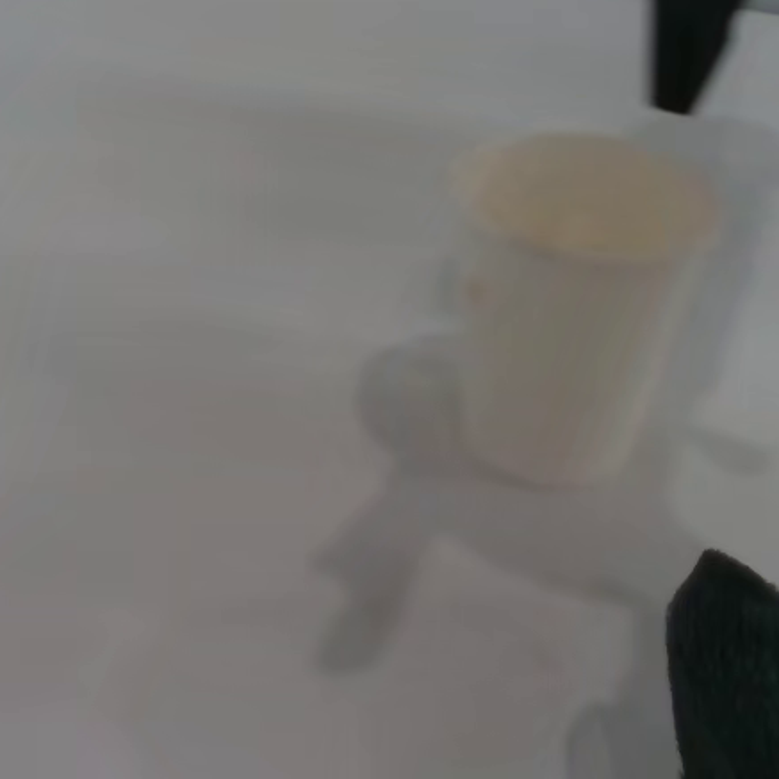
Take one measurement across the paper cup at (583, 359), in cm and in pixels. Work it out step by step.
Real size ≈ 10.2 cm
Edge pixels: (579, 483), (591, 133)
Size in the image = √((591 - 579)² + (483 - 133)²) = 350 px
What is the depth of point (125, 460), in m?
0.301
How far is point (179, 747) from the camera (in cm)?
23.2
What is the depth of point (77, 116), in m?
0.466
